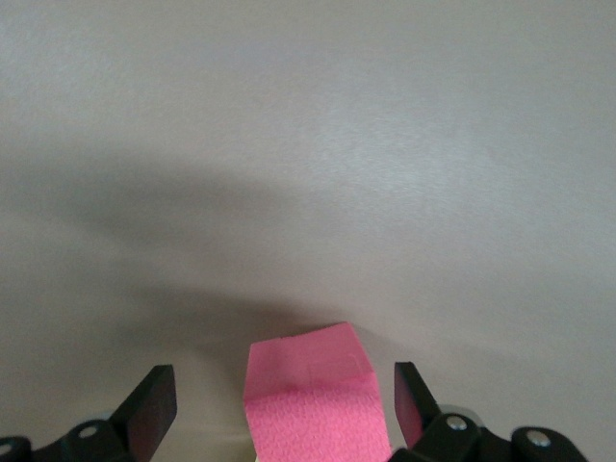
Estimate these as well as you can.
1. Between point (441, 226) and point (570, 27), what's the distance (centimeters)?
13.0 centimeters
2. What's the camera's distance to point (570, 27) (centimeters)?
20.5 centimeters
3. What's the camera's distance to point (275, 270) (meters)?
0.211 meters
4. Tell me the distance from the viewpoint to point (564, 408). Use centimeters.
23.9 centimeters
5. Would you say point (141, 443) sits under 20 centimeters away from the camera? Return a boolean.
true
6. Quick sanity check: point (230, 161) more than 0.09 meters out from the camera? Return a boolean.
true
